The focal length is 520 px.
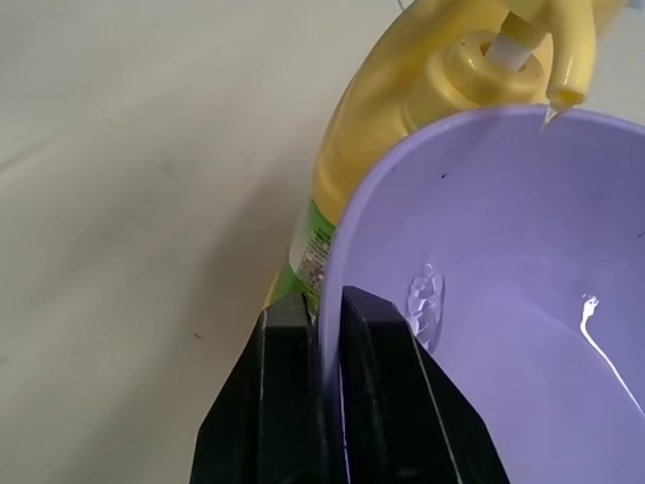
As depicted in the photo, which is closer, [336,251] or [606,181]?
[336,251]

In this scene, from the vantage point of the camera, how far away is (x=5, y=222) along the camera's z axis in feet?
0.79

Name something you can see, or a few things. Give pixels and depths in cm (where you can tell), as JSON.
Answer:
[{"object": "bowl", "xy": [545, 384], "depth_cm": 14.4}, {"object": "bottle", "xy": [413, 119]}]

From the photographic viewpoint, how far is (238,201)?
11.37 inches

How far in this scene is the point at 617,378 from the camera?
0.15 m

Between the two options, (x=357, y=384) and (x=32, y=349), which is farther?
(x=32, y=349)

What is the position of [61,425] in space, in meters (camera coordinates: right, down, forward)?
(-0.102, 0.072, 0.195)

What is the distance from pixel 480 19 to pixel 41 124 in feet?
0.80

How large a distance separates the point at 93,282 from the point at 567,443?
7.85 inches

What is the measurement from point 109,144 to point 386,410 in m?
0.27

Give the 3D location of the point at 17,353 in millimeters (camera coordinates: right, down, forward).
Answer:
(-126, 46, 207)

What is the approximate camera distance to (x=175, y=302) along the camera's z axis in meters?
0.24

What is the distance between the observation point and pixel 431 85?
0.13 metres

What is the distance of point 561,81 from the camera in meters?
0.11

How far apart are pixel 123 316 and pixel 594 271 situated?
0.19 meters

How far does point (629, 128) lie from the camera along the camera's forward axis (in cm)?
13.0

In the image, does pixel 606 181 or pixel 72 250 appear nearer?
pixel 606 181

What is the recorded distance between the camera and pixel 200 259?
25.8cm
